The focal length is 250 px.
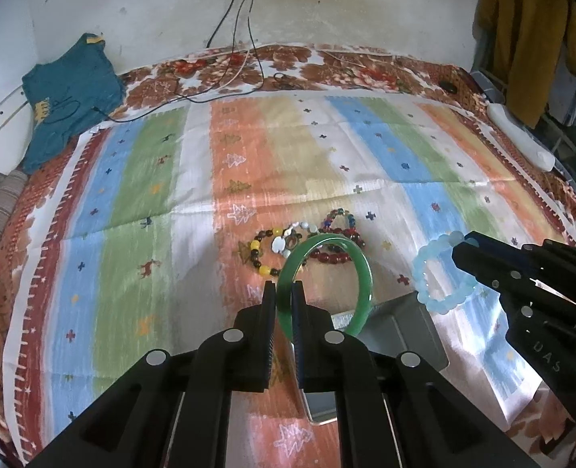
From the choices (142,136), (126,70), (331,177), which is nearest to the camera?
(331,177)

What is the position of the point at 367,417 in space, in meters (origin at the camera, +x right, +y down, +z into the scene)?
(0.019, 0.043, 0.043)

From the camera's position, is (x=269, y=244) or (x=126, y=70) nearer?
(x=269, y=244)

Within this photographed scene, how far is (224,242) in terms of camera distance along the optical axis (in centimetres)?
32.2

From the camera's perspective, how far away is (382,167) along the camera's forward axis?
1.443ft

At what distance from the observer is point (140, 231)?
0.32m

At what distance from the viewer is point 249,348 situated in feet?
0.24

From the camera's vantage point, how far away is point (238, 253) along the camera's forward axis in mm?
314

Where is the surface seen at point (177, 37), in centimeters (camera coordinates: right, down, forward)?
(-41.7, -74.7, 65.0)

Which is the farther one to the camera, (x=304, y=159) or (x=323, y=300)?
(x=304, y=159)

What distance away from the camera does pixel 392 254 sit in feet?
1.06

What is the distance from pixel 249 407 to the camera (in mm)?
199

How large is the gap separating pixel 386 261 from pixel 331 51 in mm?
873

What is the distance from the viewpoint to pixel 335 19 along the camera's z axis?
694 millimetres

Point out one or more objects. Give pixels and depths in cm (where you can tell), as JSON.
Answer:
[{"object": "striped bedspread", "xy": [138, 206], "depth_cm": 35.1}, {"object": "green bangle", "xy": [328, 282]}, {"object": "teal shirt", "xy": [69, 97]}, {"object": "grey tray", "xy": [411, 326], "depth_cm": 23.2}]

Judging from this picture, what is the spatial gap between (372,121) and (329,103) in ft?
0.42

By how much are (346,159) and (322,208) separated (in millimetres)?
140

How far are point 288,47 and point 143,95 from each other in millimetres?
555
